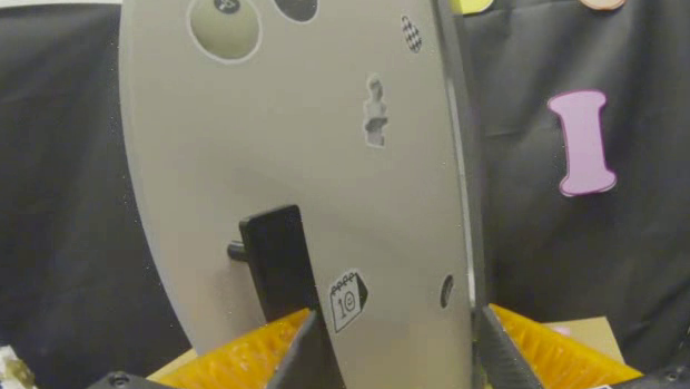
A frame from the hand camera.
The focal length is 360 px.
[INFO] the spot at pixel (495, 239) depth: 94.2 centimeters
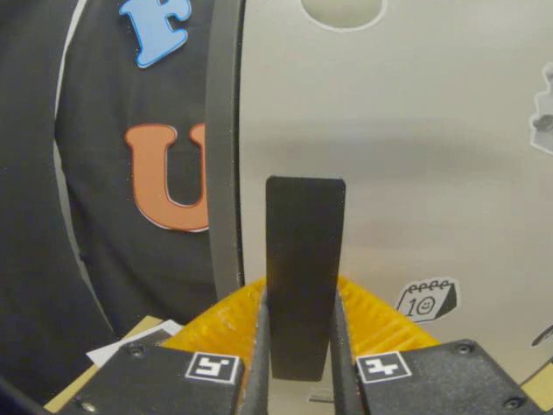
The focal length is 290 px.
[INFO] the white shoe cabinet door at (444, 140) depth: 12.8 centimeters
